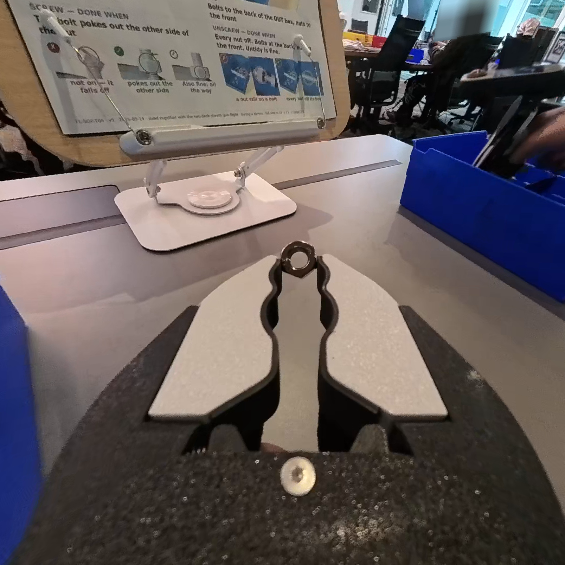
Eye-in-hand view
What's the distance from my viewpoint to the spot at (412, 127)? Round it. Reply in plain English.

Relative to the camera, the spot at (412, 127) sits at a depth of 342 centimetres.

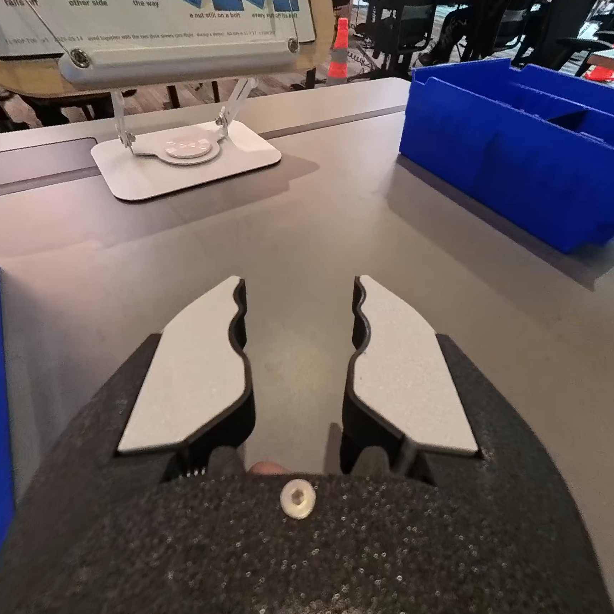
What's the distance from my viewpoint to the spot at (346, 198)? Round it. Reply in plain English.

Relative to the camera, the spot at (346, 198) sits at a depth of 36 centimetres.

